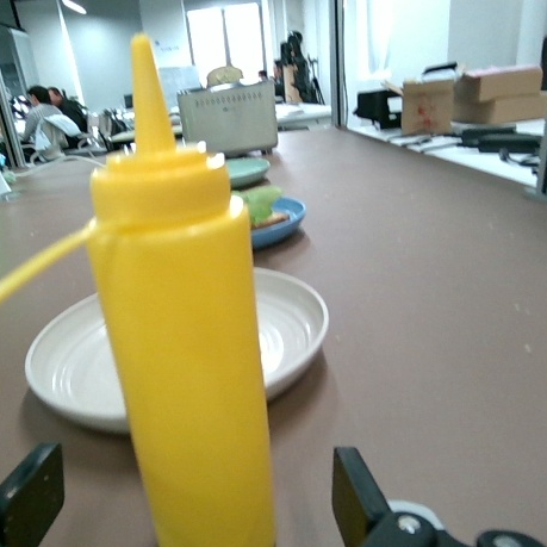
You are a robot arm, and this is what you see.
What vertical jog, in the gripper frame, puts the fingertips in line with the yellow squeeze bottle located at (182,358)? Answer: From the hand camera's perspective, the yellow squeeze bottle located at (182,358) is offset from the gripper centerline by 4.4 cm up.
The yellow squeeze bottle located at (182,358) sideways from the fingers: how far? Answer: To line the gripper up with the yellow squeeze bottle located at (182,358), it needs to move 0.3 cm left.
